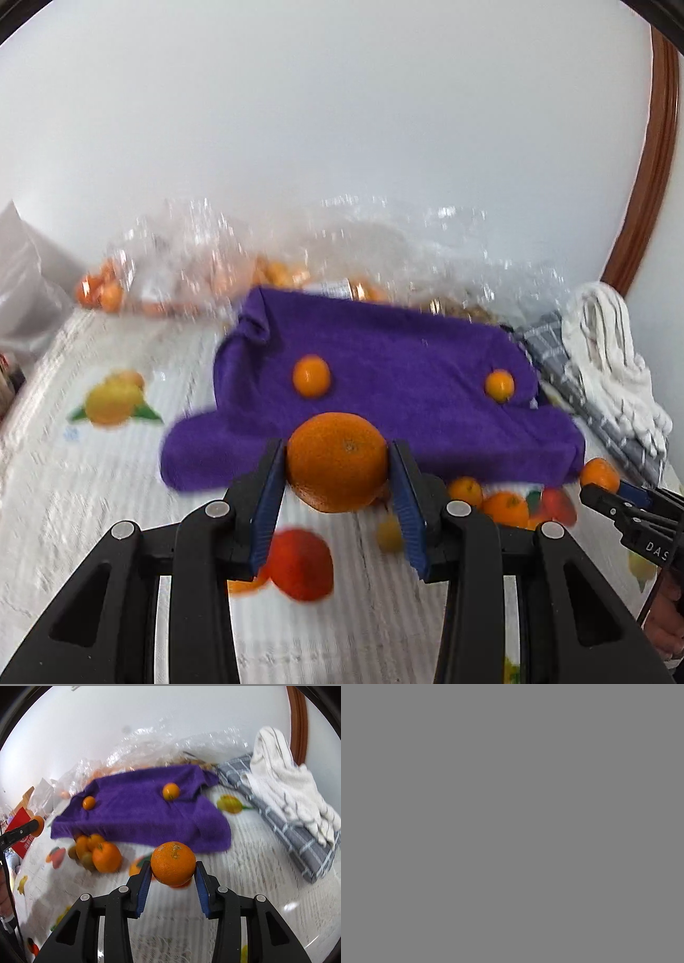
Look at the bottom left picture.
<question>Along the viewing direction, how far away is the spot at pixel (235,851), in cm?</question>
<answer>16.1 centimeters</answer>
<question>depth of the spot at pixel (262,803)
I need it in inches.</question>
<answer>7.1 inches</answer>
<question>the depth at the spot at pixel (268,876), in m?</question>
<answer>0.126 meters</answer>
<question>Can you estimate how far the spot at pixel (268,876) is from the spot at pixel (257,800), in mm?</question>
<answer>128 millimeters</answer>
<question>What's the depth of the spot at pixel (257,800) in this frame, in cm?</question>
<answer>18.8 centimeters</answer>
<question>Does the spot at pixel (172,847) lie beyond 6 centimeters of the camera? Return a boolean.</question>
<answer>true</answer>
